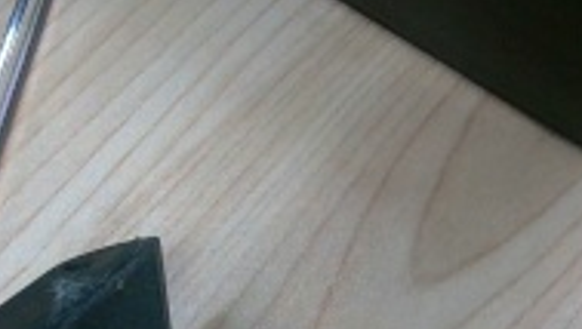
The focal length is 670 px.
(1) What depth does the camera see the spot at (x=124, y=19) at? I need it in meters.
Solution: Approximately 0.138 meters
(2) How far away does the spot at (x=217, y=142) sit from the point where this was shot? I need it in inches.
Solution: Approximately 4.7 inches
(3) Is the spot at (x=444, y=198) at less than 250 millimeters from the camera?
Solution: Yes
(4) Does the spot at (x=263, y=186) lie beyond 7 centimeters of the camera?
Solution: Yes
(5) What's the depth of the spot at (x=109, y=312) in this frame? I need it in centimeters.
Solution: Approximately 7.5 centimeters
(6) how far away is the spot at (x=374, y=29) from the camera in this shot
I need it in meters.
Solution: Approximately 0.127 meters
